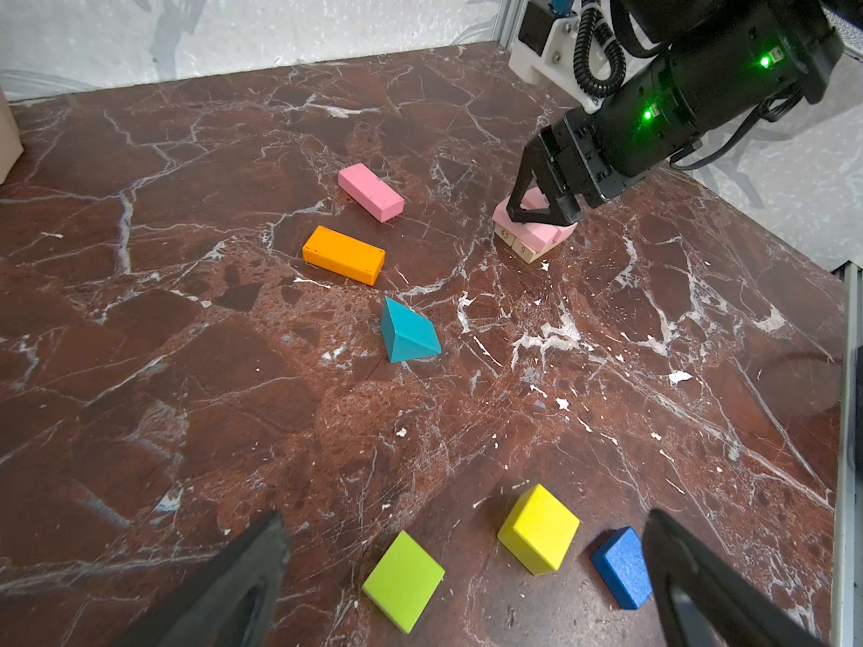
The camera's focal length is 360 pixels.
Listing the yellow cube at pixel [536, 533] and the orange bar at pixel [331, 250] by position from left to right, someone accidentally reversed the order. Which ended up last, the yellow cube at pixel [536, 533] or the orange bar at pixel [331, 250]? the orange bar
Starting your eye at the pink bar at pixel [356, 178] in the image and moving it to the yellow cube at pixel [536, 533], does your gaze move left or right? right
To stretch a string straight from the camera to one object, which needs the longer string, the orange bar at pixel [331, 250] or the yellow cube at pixel [536, 533]? the orange bar
